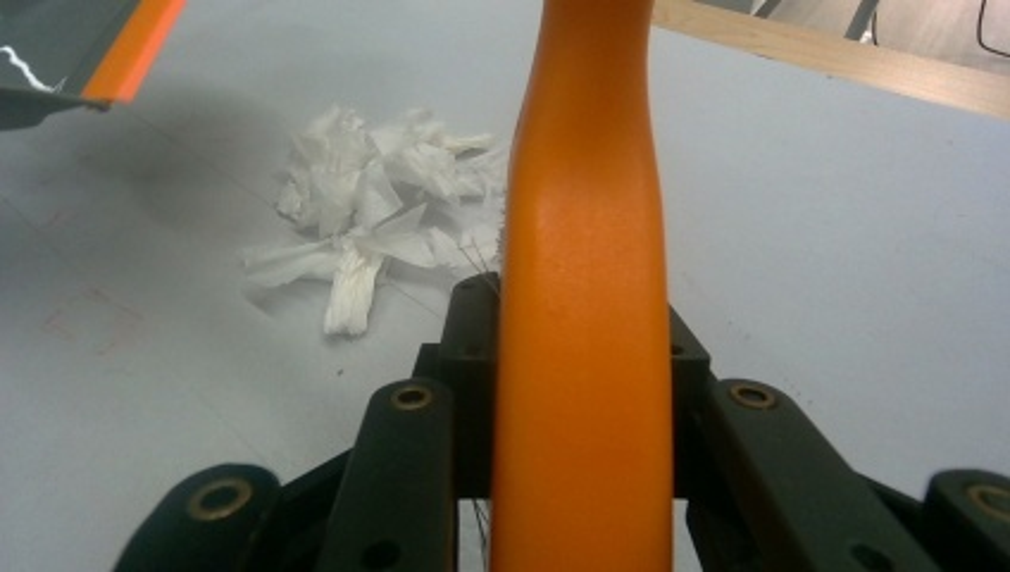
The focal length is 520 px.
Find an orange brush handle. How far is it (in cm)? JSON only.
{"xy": [584, 411], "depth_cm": 6.7}
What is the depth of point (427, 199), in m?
0.263
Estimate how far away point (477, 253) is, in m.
0.262
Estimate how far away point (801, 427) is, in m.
0.067
